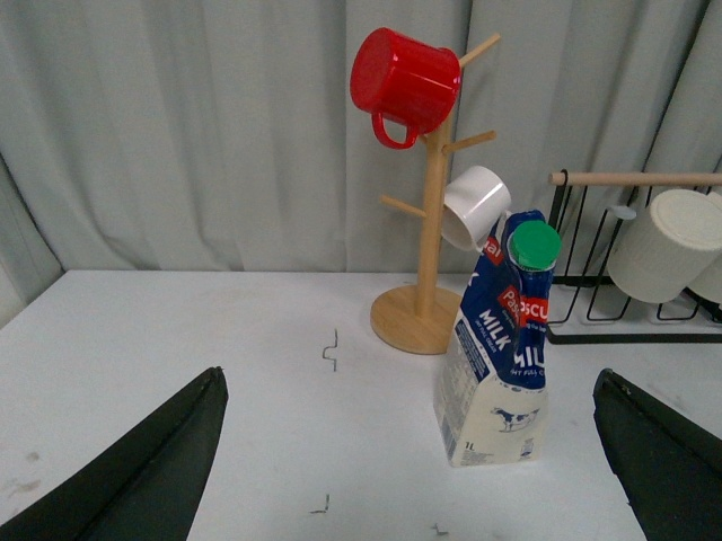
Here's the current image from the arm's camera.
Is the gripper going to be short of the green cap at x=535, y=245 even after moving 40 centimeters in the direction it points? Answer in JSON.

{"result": false}

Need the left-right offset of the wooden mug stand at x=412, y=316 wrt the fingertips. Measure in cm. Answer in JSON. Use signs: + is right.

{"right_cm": 5}

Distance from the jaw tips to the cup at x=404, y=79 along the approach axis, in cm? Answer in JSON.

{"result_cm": 31}

